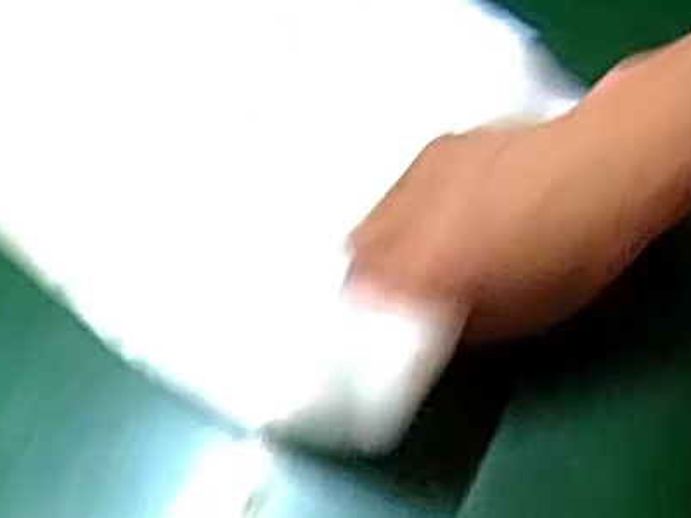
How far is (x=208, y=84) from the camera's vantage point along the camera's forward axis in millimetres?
499

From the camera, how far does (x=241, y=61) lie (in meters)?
0.50

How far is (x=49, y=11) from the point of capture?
0.53 m

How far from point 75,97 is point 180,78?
0.05 metres

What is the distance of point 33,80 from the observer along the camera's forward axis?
1.658 ft

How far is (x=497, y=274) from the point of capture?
0.36 meters

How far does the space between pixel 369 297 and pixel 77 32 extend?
236mm

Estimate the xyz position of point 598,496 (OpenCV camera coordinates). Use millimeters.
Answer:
(99, 91, 422)

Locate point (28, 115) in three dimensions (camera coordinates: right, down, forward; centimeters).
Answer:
(-14.0, -6.5, 49.5)

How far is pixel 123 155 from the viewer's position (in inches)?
18.96

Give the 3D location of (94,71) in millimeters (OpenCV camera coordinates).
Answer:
(-116, -88, 511)

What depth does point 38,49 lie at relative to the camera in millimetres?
513

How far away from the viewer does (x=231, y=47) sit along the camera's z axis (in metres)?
0.51

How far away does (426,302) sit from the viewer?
1.204ft

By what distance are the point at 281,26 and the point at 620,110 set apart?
0.19 metres
